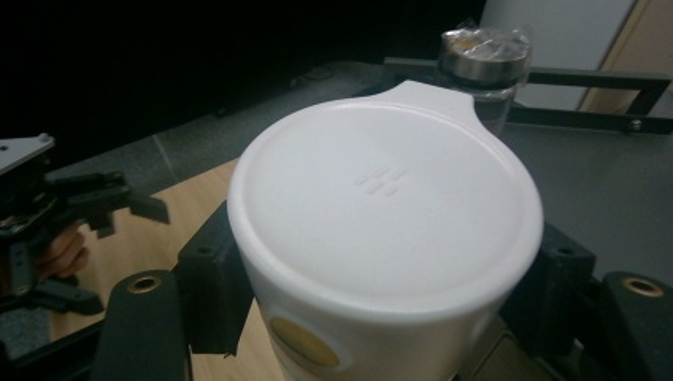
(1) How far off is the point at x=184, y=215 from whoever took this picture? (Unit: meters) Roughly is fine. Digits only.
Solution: 0.49
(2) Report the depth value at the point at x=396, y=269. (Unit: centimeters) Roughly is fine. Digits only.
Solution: 7
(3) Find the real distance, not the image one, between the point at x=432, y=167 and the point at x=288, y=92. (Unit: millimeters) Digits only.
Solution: 1869
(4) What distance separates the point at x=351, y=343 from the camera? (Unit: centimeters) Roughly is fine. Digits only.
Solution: 6
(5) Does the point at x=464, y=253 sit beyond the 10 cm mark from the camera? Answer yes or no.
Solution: No
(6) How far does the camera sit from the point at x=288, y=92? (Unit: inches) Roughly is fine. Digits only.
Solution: 73
